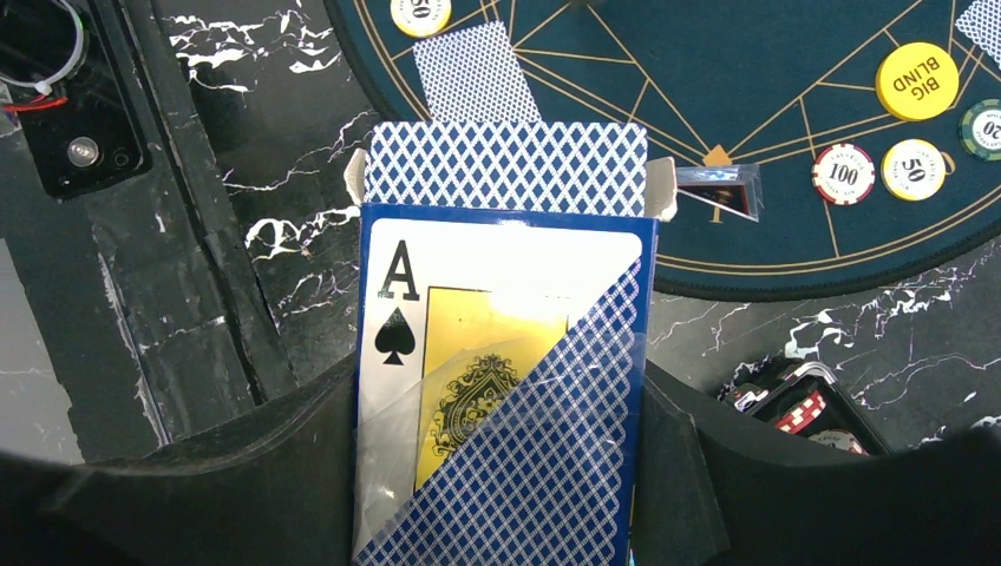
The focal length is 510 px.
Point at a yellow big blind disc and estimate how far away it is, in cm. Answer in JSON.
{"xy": [918, 73], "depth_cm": 33.0}
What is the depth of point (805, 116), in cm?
33.4
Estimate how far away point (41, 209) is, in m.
0.34
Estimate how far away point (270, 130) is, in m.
0.34
